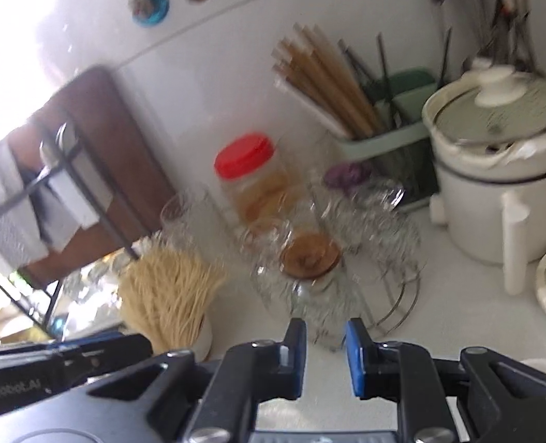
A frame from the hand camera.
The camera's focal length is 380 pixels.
Query: Which is the more faraway one, the spot at pixel <310, 207> or the spot at pixel <377, 34>?
Result: The spot at pixel <377, 34> is deeper.
Query: In this picture, how far from the camera is the spot at pixel <60, 357>? Roughly is fine.
Result: I'd estimate 14 centimeters.
Query: Which one is less deep in the scene, the spot at pixel <466, 324> or the spot at pixel <422, 168>?
Result: The spot at pixel <466, 324> is nearer the lens.
Query: distance from camera to the spot at pixel <545, 84>? Roughly is fine.
Result: Approximately 31 centimeters.
